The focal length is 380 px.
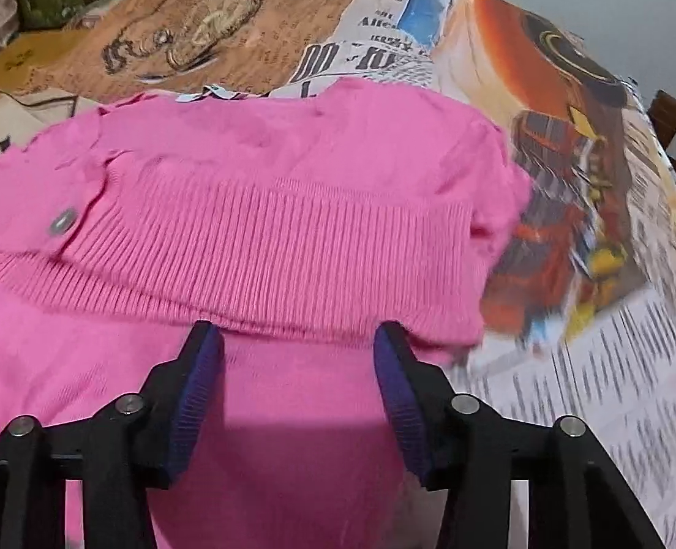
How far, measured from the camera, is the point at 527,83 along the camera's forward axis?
29.9 centimetres

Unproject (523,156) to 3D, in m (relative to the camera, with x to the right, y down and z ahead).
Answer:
(0.103, -0.061, 0.181)

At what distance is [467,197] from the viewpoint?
15.4 centimetres

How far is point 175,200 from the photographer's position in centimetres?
13.5

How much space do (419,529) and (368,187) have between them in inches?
5.27

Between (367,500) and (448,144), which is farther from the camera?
(448,144)

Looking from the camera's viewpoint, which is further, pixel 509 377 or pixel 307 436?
pixel 509 377

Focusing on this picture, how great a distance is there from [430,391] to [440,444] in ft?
0.05

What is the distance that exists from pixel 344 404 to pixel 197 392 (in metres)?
0.04

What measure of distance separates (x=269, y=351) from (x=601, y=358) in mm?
133

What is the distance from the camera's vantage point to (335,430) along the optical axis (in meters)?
0.10

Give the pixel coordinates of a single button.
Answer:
(61, 220)

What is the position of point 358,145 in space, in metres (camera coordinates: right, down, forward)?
(0.011, -0.063, 0.179)

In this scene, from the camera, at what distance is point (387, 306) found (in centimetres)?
12.6

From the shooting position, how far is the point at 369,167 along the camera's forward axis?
0.17 meters

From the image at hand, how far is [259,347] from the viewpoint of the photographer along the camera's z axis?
11.9 cm

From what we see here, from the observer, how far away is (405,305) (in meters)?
0.13

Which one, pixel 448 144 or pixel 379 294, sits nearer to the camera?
pixel 379 294
